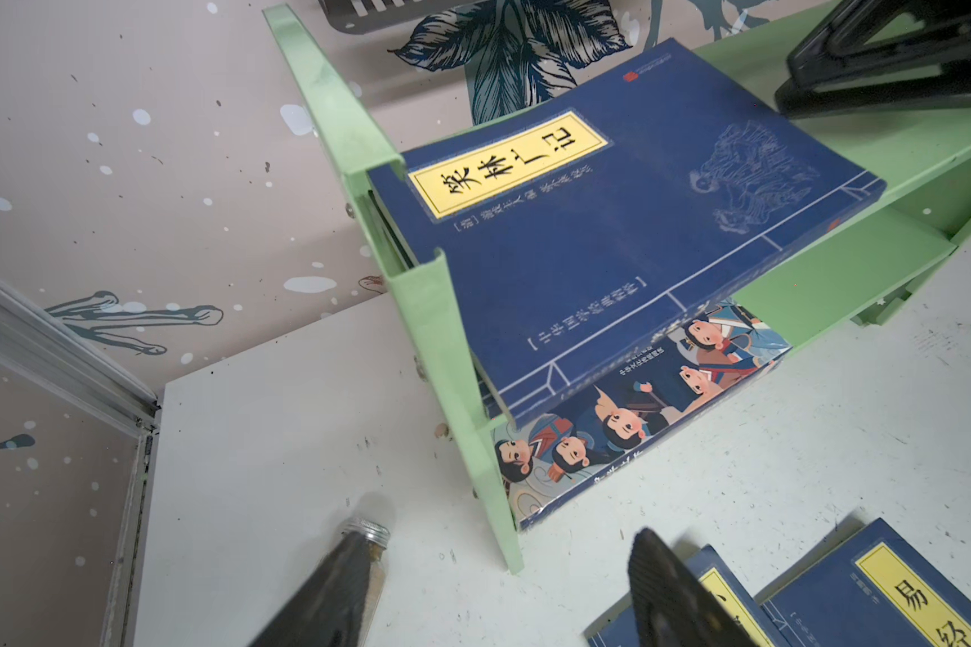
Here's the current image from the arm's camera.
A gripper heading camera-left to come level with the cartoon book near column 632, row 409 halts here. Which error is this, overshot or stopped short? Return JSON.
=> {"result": "overshot"}
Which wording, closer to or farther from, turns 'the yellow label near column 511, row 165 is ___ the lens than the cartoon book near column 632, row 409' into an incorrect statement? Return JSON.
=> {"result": "farther from"}
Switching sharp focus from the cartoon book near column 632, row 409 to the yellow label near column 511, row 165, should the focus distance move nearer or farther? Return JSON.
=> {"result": "nearer"}
